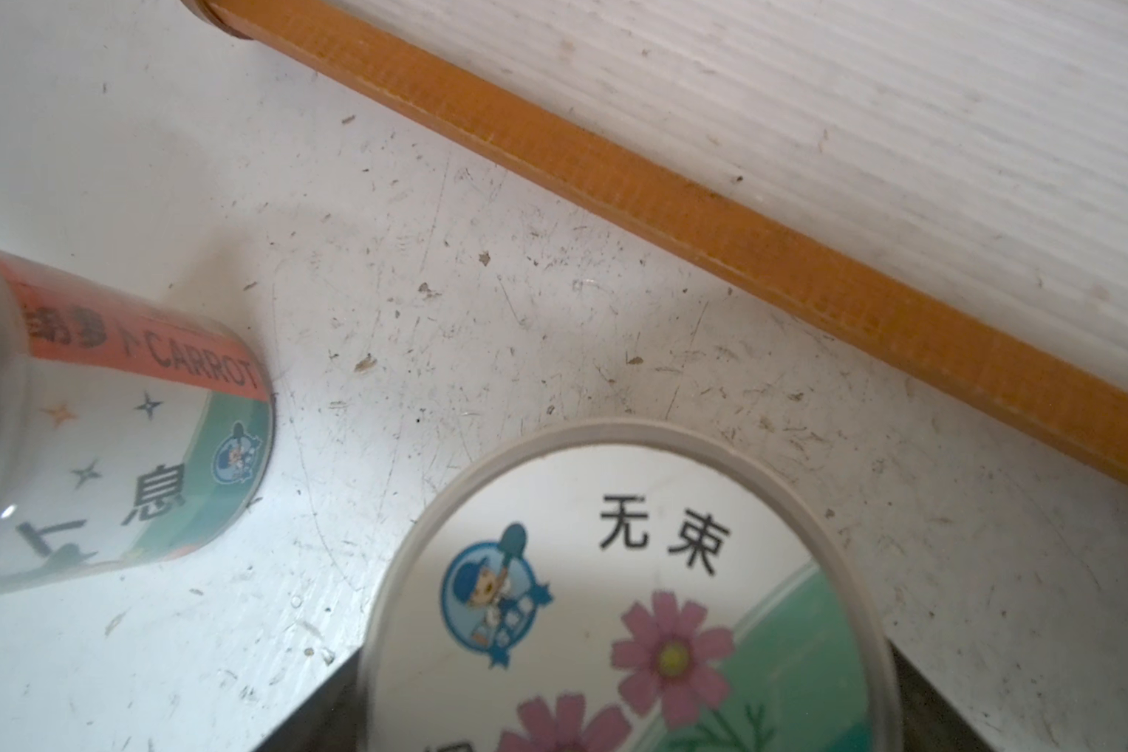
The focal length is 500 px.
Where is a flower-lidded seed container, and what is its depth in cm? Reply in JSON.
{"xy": [626, 667], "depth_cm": 7.5}
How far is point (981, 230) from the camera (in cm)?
16.6
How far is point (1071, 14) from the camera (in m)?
0.174
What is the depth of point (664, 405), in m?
0.166
